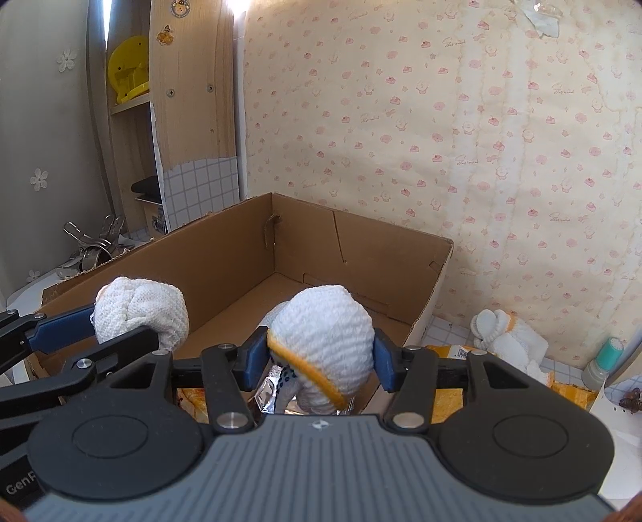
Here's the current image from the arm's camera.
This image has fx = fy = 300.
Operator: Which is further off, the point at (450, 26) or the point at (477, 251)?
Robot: point at (477, 251)
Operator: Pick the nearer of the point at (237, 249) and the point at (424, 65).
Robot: point at (424, 65)
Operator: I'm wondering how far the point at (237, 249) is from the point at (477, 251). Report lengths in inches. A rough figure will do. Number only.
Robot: 10
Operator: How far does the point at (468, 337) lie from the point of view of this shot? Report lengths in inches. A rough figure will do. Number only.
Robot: 12
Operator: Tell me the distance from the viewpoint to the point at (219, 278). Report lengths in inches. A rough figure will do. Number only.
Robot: 13
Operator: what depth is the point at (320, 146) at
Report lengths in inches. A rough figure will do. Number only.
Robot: 13
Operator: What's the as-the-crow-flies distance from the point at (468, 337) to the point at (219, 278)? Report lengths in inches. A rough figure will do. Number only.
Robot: 12
